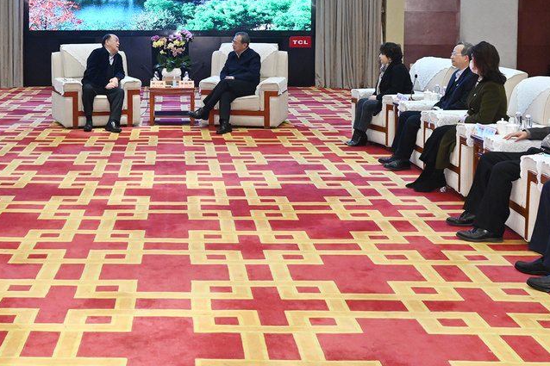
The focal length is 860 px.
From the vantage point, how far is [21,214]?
606 centimetres

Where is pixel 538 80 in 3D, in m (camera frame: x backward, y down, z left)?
(-6.86, -0.80, -2.02)

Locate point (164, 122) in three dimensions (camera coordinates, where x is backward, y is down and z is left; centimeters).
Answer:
(-1082, -76, 141)

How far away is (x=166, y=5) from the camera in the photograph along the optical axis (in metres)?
14.4

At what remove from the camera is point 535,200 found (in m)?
5.40

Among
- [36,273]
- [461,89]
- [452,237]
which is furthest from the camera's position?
[461,89]

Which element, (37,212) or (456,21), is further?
(456,21)

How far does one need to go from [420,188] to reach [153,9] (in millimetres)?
8408

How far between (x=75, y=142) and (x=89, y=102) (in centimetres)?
91

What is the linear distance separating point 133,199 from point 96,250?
1.42 m

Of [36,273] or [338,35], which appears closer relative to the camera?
[36,273]

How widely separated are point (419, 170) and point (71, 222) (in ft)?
11.6

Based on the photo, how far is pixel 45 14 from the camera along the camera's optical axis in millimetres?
14147

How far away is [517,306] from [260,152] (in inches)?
183

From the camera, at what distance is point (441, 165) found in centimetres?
705

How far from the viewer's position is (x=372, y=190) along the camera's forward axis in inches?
284

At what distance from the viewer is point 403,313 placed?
4.35 m

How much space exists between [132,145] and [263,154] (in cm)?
145

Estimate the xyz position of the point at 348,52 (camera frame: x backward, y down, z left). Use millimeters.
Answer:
(-14712, -2217, -1244)

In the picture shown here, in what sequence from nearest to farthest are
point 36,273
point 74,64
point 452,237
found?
1. point 36,273
2. point 452,237
3. point 74,64

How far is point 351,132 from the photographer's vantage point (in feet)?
33.9

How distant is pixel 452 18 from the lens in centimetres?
1439

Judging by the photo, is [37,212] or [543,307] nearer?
[543,307]
